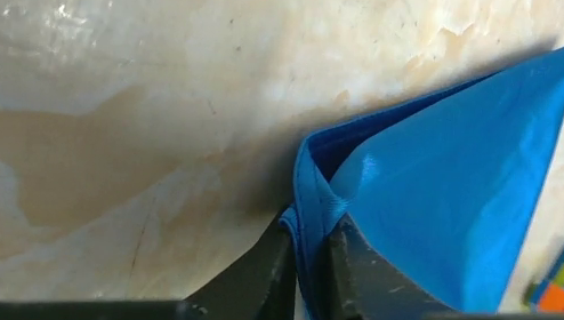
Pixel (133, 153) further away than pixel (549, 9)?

no

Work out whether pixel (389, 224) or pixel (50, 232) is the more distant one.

pixel (389, 224)

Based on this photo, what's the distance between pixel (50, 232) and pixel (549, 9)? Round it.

approximately 26 cm

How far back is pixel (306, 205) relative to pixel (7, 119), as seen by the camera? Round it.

approximately 5 cm

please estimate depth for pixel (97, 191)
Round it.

approximately 10 cm

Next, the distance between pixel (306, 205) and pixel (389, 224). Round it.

approximately 7 cm

